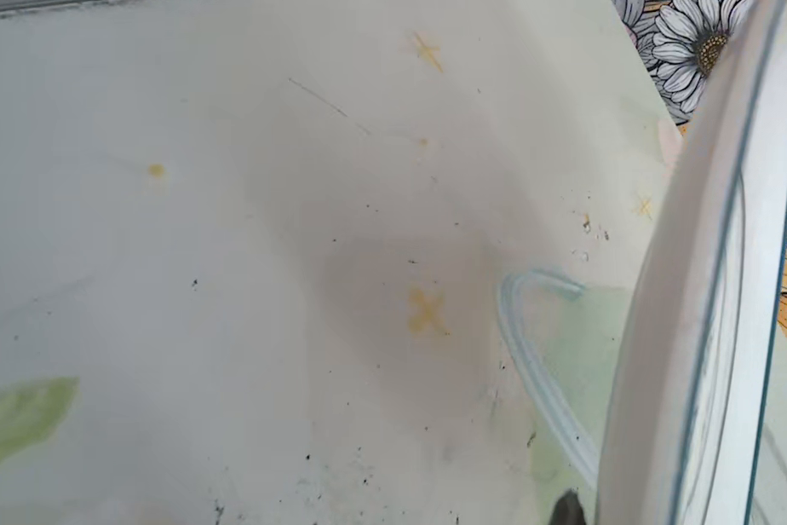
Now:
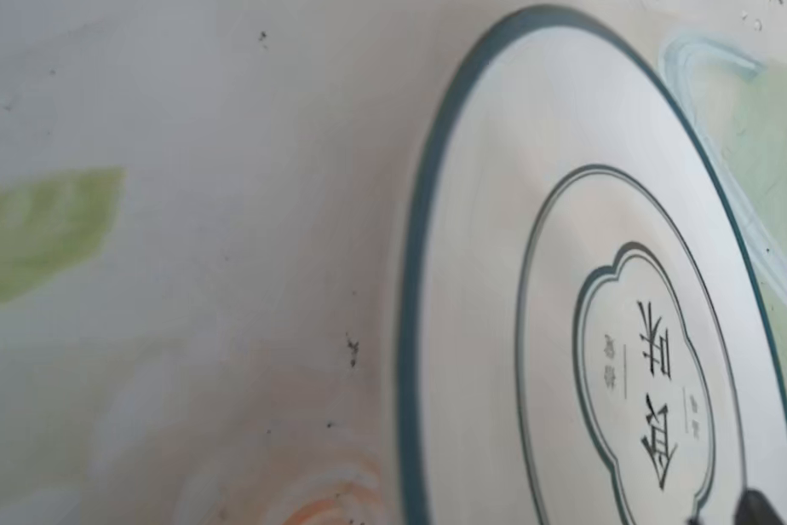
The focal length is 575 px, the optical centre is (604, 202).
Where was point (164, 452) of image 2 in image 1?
out of view
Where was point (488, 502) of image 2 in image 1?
out of view
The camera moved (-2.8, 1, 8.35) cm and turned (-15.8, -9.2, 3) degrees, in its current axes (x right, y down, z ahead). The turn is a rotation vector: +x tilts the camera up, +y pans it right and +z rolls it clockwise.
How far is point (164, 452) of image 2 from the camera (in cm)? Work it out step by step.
In image 1: out of view, so can't triangulate
Estimated depth ≈ 10.4 cm
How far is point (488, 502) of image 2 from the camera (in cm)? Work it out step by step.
In image 1: out of view, so can't triangulate
Estimated depth ≈ 12.9 cm
